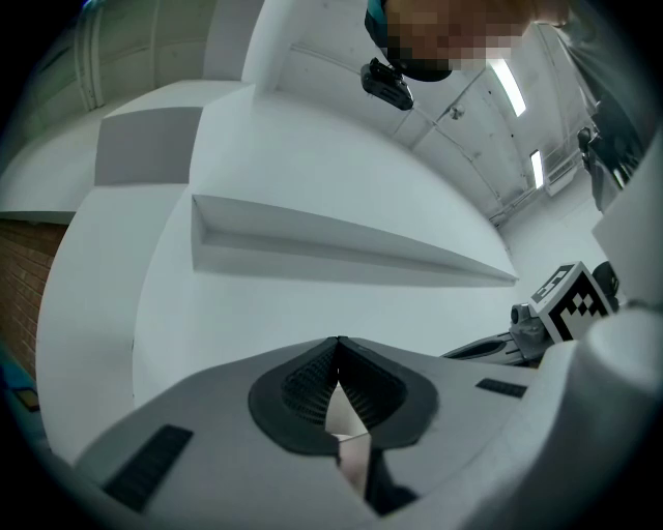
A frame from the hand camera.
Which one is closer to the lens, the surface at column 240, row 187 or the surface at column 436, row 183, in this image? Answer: The surface at column 240, row 187.
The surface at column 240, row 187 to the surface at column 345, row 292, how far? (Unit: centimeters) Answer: 47 cm.
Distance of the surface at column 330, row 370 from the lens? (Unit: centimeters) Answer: 9 cm.
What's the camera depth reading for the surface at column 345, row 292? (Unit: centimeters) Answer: 56 cm.
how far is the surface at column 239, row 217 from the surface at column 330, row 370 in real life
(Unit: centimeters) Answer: 47 cm.
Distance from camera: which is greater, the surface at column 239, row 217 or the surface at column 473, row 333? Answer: The surface at column 473, row 333.
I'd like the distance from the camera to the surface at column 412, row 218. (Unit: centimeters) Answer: 69 cm.
